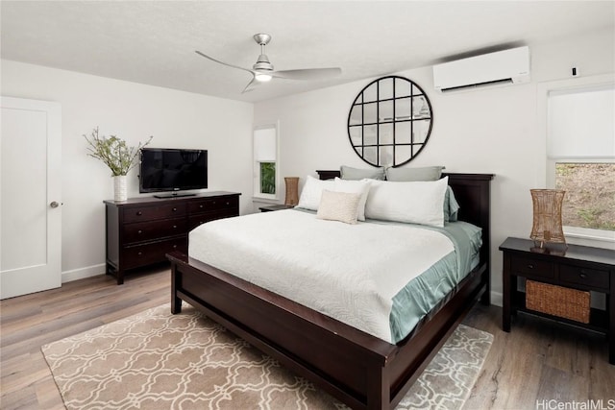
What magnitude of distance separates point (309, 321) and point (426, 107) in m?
2.86

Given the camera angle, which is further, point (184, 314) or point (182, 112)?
point (182, 112)

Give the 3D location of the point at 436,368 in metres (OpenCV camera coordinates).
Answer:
(0.87, 1.10, 2.20)

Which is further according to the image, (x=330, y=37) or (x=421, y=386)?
(x=330, y=37)

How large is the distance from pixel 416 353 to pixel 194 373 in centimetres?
142

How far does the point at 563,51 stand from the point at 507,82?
45cm

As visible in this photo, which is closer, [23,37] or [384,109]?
[23,37]

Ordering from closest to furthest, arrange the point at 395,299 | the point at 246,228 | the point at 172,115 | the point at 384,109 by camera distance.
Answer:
1. the point at 395,299
2. the point at 246,228
3. the point at 384,109
4. the point at 172,115

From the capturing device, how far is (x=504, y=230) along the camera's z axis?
3.19 meters

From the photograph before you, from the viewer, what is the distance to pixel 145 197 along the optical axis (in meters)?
4.45

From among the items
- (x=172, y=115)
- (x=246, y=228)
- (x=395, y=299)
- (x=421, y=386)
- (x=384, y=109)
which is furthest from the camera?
(x=172, y=115)

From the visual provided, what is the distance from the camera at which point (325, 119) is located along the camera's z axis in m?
4.63

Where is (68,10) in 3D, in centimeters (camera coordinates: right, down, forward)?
(-172, -140, 234)

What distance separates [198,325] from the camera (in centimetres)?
278

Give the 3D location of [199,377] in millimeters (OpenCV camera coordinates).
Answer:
(-700, 1120, 2107)

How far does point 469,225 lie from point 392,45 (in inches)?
72.4

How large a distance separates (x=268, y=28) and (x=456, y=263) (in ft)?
7.73

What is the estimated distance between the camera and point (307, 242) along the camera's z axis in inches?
91.8

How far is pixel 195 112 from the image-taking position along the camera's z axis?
16.3 ft

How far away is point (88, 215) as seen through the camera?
4074 mm

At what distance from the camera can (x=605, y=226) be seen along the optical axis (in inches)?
109

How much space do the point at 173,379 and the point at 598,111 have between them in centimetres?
390

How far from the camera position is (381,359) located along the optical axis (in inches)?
57.9
